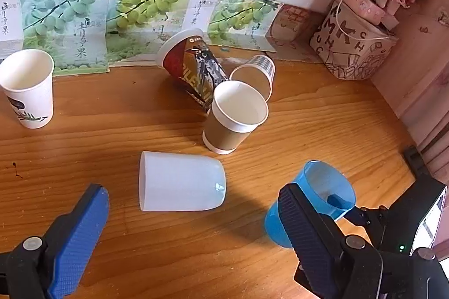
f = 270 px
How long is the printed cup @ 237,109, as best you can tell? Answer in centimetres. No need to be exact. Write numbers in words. Ten centimetres
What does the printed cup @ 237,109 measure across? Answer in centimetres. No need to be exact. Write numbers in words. Six centimetres
